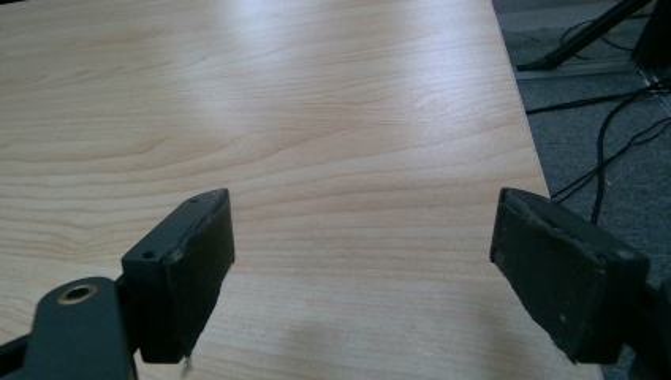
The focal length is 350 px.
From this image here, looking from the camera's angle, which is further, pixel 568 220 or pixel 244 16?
pixel 244 16

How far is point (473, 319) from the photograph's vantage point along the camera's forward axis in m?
0.11

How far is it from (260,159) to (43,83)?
26.8cm

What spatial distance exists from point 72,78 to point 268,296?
0.30 meters

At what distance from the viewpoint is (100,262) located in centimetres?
15.7

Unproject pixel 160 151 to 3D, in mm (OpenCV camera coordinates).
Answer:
(-103, -23, 203)

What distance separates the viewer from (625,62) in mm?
1194

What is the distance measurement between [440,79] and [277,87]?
101 mm

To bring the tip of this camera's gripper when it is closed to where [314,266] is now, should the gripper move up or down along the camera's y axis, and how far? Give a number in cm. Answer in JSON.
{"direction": "down", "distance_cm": 2.3}

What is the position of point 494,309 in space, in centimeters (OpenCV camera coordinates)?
(5.2, 3.9, 11.1)

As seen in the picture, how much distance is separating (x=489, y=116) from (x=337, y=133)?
0.08 meters

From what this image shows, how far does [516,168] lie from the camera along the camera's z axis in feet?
0.48

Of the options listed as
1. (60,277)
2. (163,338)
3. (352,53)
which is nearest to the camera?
(163,338)

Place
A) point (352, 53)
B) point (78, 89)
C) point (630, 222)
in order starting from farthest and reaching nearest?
point (630, 222) > point (78, 89) > point (352, 53)

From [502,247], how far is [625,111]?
132.9 centimetres

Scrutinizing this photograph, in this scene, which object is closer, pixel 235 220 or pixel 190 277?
pixel 190 277

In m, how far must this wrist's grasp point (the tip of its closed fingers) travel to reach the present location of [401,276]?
0.03

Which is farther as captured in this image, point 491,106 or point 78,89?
point 78,89

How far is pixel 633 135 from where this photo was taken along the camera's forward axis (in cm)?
100.3

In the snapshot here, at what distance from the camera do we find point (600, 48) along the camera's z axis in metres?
1.28

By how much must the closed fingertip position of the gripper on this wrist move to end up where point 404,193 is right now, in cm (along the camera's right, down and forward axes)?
(2.1, -0.5, 3.6)

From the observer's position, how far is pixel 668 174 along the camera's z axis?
89.9 centimetres

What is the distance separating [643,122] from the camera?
1.02m

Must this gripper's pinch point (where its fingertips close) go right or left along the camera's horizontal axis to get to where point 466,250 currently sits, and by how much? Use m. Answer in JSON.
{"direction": "right", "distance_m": 0.039}

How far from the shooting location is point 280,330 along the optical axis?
0.12m

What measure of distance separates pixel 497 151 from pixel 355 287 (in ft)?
0.29

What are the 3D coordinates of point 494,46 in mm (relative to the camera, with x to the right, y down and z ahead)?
(97, -87, 208)
